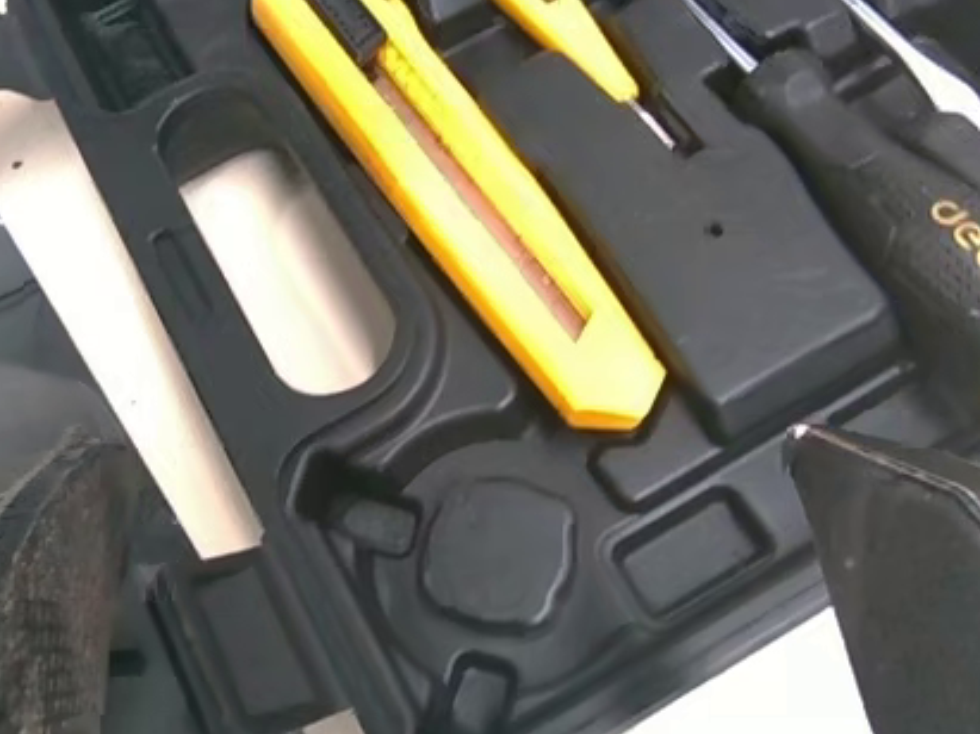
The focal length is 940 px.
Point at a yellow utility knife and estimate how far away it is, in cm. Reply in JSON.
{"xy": [327, 13], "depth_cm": 20.5}
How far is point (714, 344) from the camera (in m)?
0.170
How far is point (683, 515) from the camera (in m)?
0.168
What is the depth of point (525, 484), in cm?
17.2
